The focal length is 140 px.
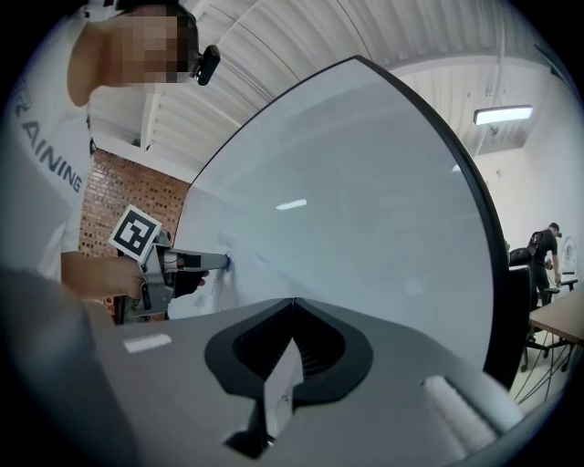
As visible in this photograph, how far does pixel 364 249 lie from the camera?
12.2 centimetres

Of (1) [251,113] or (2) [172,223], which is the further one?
(2) [172,223]

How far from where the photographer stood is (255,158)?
0.996ft

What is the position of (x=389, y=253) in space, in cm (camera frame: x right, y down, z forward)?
(8.5, 1.9, 10.8)

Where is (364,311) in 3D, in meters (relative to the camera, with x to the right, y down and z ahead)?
(0.064, 0.072, 0.106)

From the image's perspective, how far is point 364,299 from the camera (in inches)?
4.30

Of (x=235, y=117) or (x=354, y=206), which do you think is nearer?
(x=354, y=206)

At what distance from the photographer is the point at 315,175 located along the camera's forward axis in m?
0.180

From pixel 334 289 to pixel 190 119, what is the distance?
2.020m

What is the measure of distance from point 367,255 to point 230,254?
0.234m

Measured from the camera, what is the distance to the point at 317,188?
0.567ft

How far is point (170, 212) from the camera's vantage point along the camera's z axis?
1406 millimetres

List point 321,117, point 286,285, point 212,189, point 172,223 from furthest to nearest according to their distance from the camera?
point 172,223, point 212,189, point 321,117, point 286,285

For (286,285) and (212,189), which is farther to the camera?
(212,189)

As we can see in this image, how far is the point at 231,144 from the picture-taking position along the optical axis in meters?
0.481

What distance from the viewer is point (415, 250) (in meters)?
0.094

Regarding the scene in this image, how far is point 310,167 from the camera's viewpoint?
0.190m

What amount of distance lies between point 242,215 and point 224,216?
3.15 inches

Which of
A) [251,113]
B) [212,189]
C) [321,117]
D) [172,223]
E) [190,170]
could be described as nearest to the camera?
[321,117]

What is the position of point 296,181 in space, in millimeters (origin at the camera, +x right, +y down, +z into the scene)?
(5, -74, 198)

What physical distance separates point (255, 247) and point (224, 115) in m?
1.774

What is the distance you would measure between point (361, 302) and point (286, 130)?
327 millimetres

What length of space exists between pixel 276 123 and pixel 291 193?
247mm
